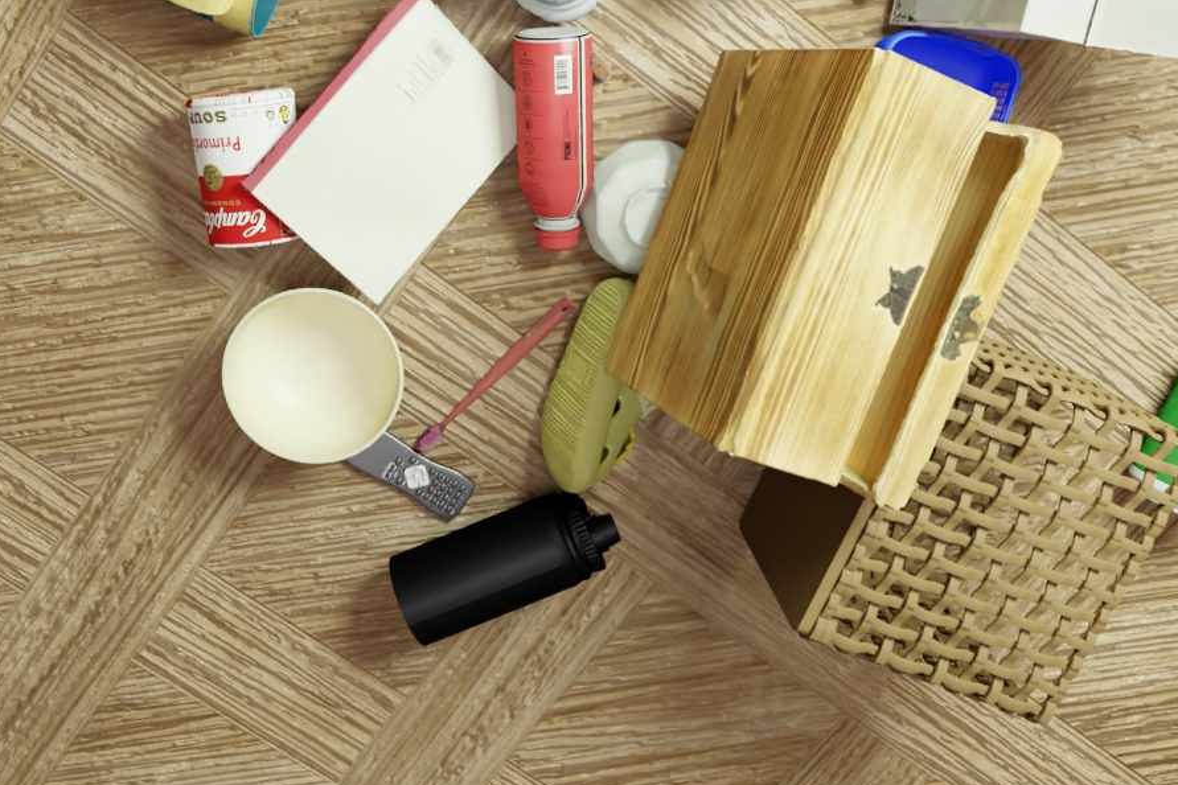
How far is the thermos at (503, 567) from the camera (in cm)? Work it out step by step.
Edges: (398, 604), (613, 518)
Physical size parallel to the image plane ≈ 20.7 cm
Size in the image = √((613 - 398)² + (604 - 518)²) = 232 px
Focal length ≈ 1210 px
Depth = focal length × physical size / size in the image = 1210 × 20.7 / 232 = 108.0 cm
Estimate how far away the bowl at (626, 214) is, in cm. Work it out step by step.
Edges: (662, 139), (613, 266)
Physical size parallel to the image plane ≈ 11.4 cm
Size in the image = √((662 - 613)² + (266 - 139)²) = 136 px
Depth = focal length × physical size / size in the image = 1210 × 11.4 / 136 = 101.4 cm
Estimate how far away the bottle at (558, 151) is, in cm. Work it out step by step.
Edges: (553, 26), (552, 249)
Physical size parallel to the image plane ≈ 18.3 cm
Size in the image = √((553 - 552)² + (249 - 26)²) = 223 px
Depth = focal length × physical size / size in the image = 1210 × 18.3 / 223 = 99.3 cm
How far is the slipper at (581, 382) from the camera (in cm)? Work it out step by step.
Edges: (633, 282), (551, 477)
Physical size parallel to the image plane ≈ 18.3 cm
Size in the image = √((633 - 551)² + (477 - 282)²) = 212 px
Depth = focal length × physical size / size in the image = 1210 × 18.3 / 212 = 104.4 cm
